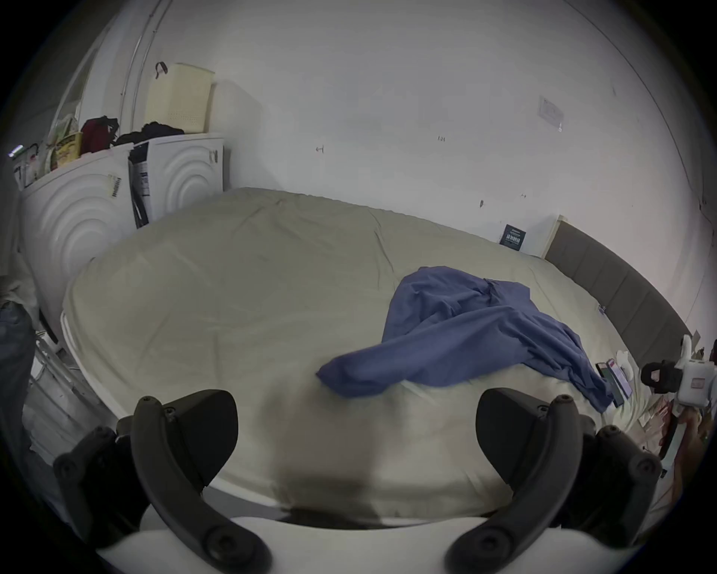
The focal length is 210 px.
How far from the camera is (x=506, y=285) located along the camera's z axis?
0.515 metres

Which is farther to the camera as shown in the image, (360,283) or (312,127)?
(312,127)

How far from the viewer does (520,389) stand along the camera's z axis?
27.2 cm

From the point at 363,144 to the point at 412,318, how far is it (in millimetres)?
1040

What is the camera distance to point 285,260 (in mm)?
460

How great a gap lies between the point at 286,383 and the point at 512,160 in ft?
4.808

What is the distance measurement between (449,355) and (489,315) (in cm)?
12.6

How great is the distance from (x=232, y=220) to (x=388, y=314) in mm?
595

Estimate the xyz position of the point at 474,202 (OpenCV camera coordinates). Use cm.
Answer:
(68.1, -50.4, 106.7)

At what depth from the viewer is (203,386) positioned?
20.1 centimetres

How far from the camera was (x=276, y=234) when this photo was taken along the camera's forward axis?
564 millimetres

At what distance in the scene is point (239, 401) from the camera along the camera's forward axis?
0.203 meters

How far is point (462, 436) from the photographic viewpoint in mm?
210

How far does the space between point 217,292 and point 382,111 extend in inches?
45.31

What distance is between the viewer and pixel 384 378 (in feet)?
0.831

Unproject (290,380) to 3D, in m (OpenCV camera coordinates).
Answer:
(-0.086, 0.117, 0.242)

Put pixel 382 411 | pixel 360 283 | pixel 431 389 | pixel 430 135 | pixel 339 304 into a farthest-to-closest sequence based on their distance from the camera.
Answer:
1. pixel 430 135
2. pixel 360 283
3. pixel 339 304
4. pixel 431 389
5. pixel 382 411

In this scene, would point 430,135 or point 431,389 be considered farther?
point 430,135

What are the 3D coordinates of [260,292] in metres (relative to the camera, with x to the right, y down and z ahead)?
(-0.178, 0.008, 0.361)

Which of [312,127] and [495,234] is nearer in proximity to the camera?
[312,127]

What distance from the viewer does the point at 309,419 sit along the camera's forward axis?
0.682 ft

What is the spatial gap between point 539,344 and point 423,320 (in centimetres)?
27.2

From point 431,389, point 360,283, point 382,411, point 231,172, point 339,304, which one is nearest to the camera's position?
point 382,411
